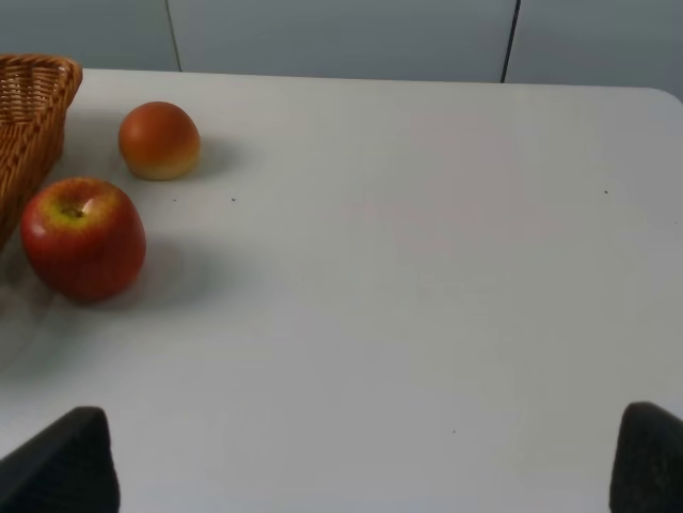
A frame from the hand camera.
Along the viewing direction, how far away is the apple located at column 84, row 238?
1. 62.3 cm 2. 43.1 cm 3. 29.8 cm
2.
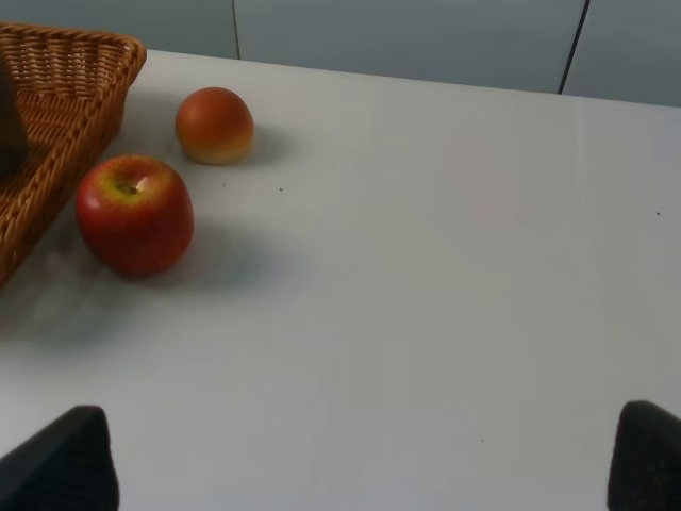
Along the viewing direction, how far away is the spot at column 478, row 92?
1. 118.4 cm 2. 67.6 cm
2.
